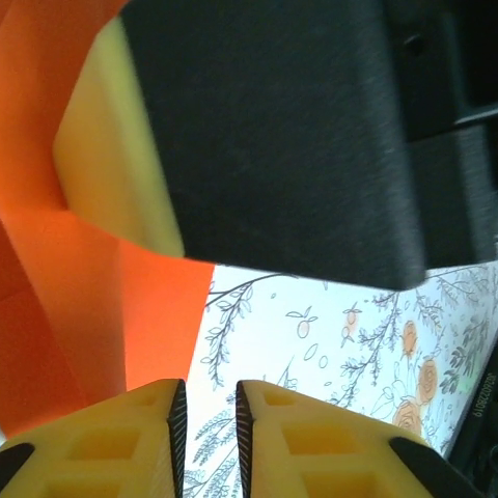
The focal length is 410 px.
the paper at pixel 45,259 forward separation from the jaw tips along the gripper's pointing direction - 12 mm.
jaw alignment to the paper at pixel 45,259 - 38 mm to the left / 30 mm up.
